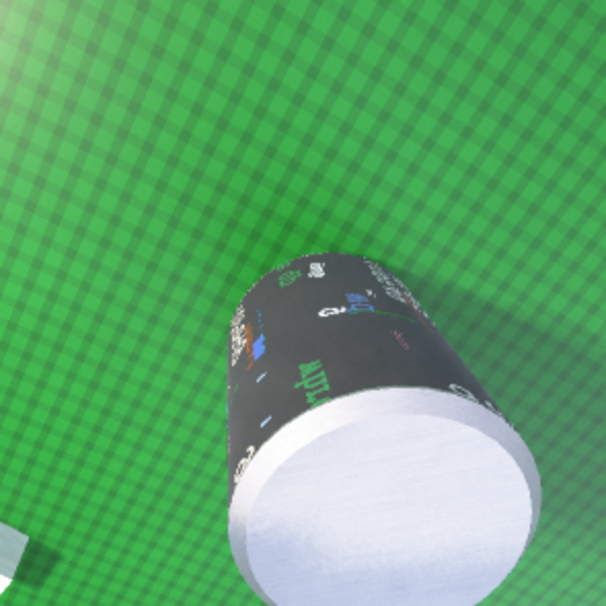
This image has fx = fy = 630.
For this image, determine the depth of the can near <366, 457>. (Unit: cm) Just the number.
13.5
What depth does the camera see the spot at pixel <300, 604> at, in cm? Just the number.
14.8
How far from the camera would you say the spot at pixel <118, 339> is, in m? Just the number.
0.236
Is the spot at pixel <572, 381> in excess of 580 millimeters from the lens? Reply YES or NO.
NO
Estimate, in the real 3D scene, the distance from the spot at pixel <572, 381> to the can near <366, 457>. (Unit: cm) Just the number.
16.0
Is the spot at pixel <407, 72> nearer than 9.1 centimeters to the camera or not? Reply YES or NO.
NO
